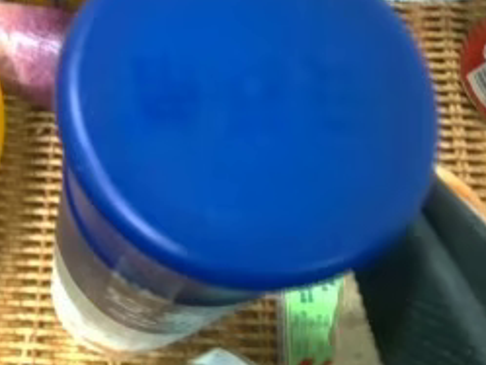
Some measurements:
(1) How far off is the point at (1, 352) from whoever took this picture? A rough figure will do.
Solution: Its depth is about 23 cm.
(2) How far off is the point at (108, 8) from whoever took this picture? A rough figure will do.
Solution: Its depth is about 8 cm.
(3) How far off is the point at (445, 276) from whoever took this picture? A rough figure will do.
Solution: Its depth is about 9 cm.
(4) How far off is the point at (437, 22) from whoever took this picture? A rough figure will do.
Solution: Its depth is about 32 cm.
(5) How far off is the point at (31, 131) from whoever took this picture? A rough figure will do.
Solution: Its depth is about 26 cm.
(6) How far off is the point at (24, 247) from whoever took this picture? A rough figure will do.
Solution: Its depth is about 25 cm.
